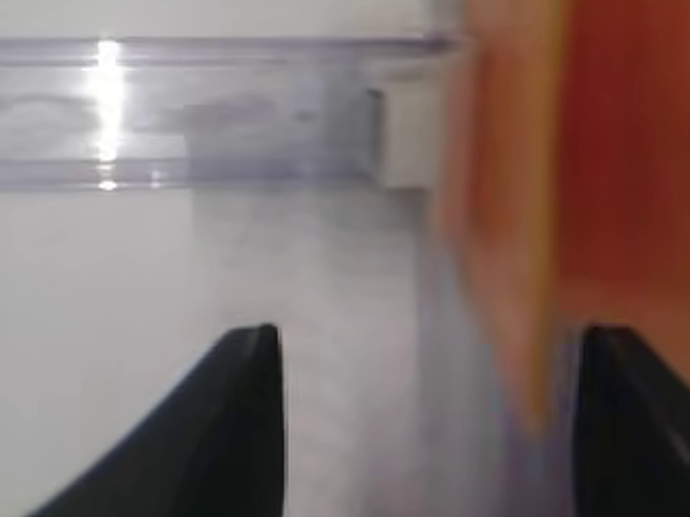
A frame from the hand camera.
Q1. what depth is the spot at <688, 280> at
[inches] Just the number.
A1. 7

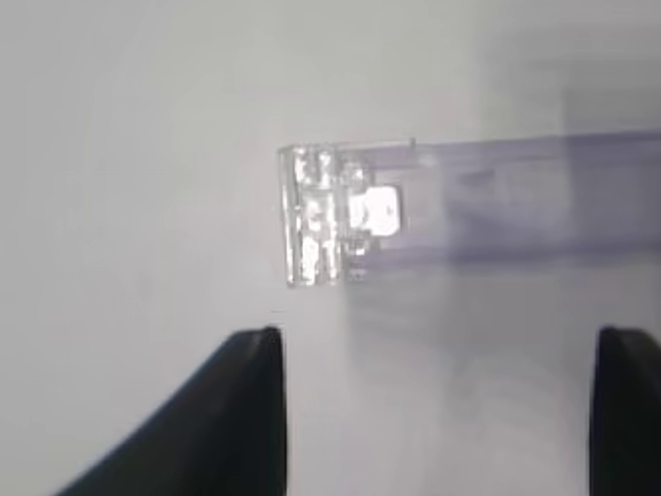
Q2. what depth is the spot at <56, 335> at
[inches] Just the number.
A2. 11

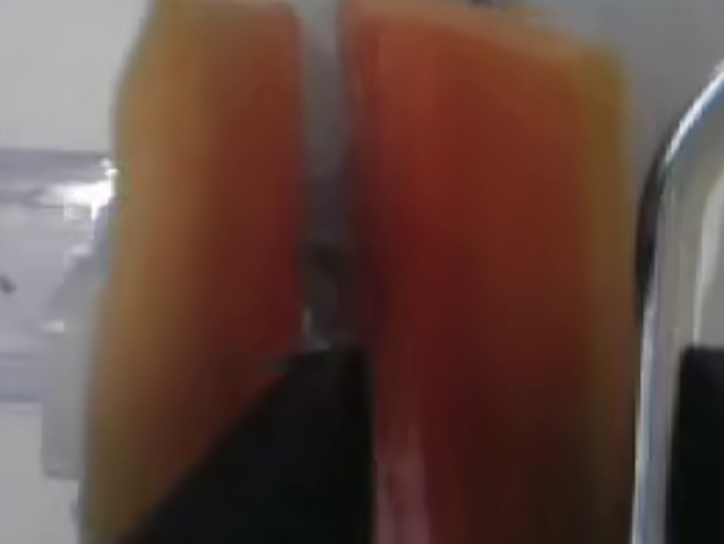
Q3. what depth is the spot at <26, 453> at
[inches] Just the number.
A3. 8

